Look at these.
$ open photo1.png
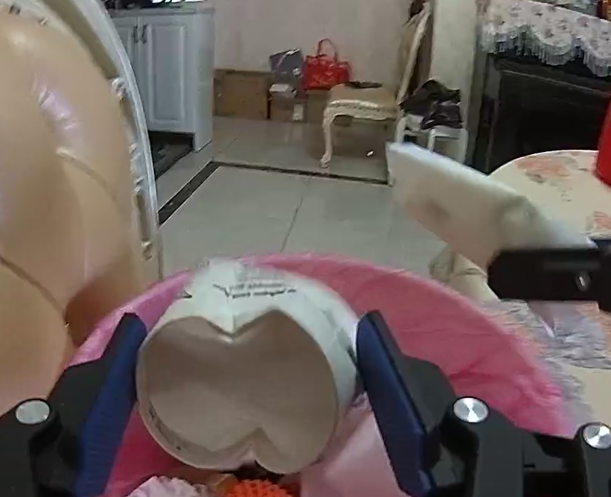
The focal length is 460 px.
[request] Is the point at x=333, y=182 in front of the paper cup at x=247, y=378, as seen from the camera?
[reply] No
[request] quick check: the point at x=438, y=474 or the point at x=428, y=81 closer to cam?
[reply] From the camera's viewpoint, the closer of the point at x=438, y=474 and the point at x=428, y=81 is the point at x=438, y=474.
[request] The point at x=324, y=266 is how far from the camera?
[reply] From the lens, the point at x=324, y=266 is about 292 millimetres away.
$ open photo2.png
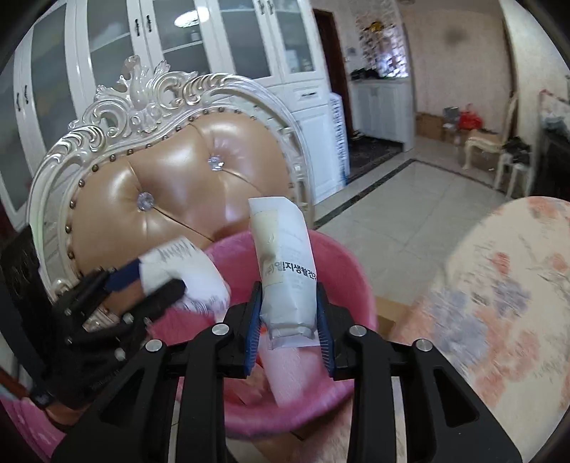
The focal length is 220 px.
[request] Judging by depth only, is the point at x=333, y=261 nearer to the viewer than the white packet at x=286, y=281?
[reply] No
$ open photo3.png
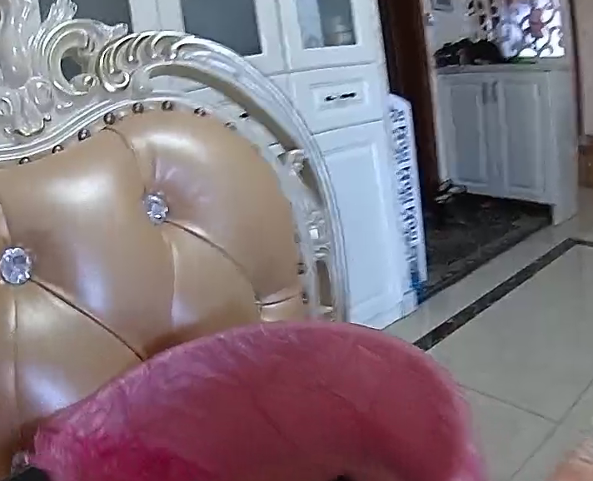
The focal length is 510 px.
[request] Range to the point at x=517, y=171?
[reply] The point at x=517, y=171 has a depth from the camera of 2955 millimetres.
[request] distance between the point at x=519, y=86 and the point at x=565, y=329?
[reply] Measured point to point, the point at x=519, y=86 and the point at x=565, y=329 are 1658 millimetres apart.
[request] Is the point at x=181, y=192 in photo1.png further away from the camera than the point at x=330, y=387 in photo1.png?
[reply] Yes
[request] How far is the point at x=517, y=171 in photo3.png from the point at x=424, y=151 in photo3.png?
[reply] The real-world distance between the point at x=517, y=171 in photo3.png and the point at x=424, y=151 in photo3.png is approximately 603 millimetres.
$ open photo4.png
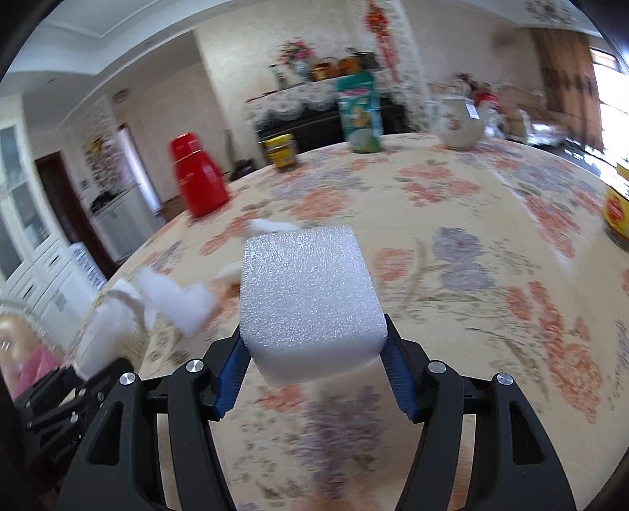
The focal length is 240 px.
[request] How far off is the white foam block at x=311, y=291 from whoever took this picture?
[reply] The white foam block at x=311, y=291 lies at roughly 101 millimetres from the camera.
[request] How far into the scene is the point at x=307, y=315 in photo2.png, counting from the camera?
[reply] The point at x=307, y=315 in photo2.png appears at a camera distance of 94 millimetres.
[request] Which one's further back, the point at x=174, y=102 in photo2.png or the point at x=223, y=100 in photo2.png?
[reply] Of the point at x=174, y=102 in photo2.png and the point at x=223, y=100 in photo2.png, the camera is farther from the point at x=223, y=100 in photo2.png.
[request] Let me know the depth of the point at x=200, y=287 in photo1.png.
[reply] Along the camera's viewing axis, the point at x=200, y=287 in photo1.png is 116 millimetres out.
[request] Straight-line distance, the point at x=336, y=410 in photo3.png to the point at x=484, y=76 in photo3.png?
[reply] The distance from the point at x=336, y=410 in photo3.png to the point at x=484, y=76 in photo3.png is 3041 millimetres.
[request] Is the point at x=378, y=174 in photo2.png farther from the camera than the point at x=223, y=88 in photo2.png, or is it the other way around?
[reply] Between the point at x=378, y=174 in photo2.png and the point at x=223, y=88 in photo2.png, the one lying at greater depth is the point at x=378, y=174 in photo2.png.
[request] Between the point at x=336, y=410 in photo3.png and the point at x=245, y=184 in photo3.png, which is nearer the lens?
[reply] Of the point at x=245, y=184 in photo3.png and the point at x=336, y=410 in photo3.png, nearest the camera position is the point at x=336, y=410 in photo3.png.
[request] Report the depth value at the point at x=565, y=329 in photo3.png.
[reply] The point at x=565, y=329 in photo3.png sits 1733 millimetres from the camera.
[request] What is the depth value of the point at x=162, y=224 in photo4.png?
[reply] From the lens, the point at x=162, y=224 in photo4.png is about 3006 millimetres away.
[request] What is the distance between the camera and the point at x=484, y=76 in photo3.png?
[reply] As far as I can tell, the point at x=484, y=76 in photo3.png is 2923 millimetres from the camera.
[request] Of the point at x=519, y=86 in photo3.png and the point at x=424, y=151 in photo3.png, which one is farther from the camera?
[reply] Of the point at x=424, y=151 in photo3.png and the point at x=519, y=86 in photo3.png, the one with the larger depth is the point at x=424, y=151 in photo3.png.
